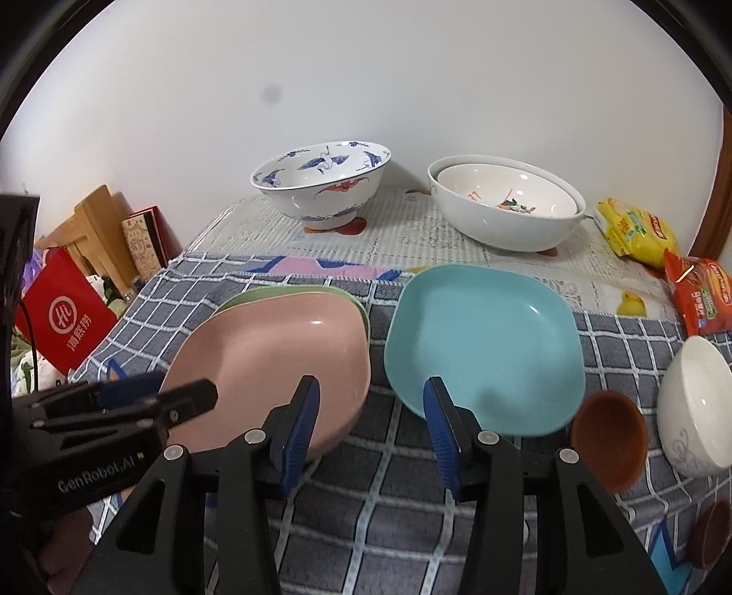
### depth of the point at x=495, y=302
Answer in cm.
22.5

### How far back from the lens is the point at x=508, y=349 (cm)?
20.0

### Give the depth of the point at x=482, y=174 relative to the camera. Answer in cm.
34.5

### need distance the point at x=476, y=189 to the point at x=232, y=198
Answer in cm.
44.9

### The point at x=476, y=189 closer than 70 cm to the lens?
yes

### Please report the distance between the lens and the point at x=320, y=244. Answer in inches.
12.6

